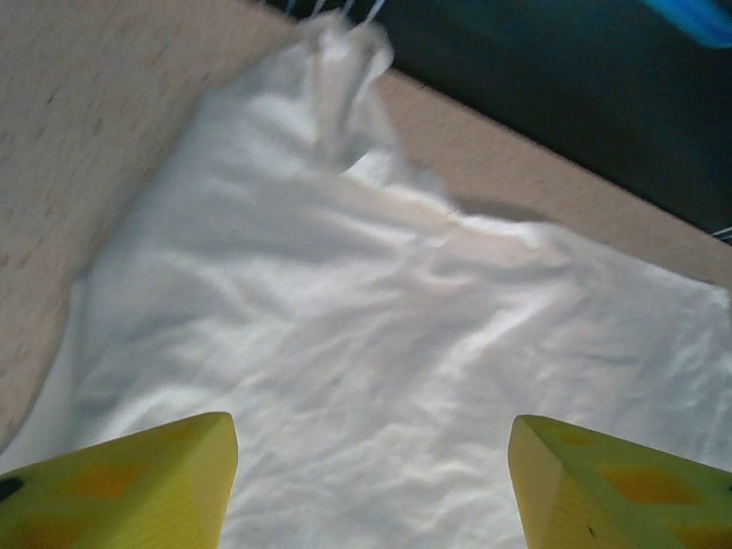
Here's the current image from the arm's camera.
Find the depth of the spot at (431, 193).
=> The spot at (431, 193) sits about 34.0 cm away.
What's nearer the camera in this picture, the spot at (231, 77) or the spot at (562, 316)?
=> The spot at (231, 77) is nearer the lens.
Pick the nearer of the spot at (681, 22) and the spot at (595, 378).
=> It's the spot at (681, 22).
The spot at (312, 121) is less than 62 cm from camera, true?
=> yes
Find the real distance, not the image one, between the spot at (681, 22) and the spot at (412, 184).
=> About 21.4 cm apart.
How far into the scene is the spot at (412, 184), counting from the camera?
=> 33.4 cm.
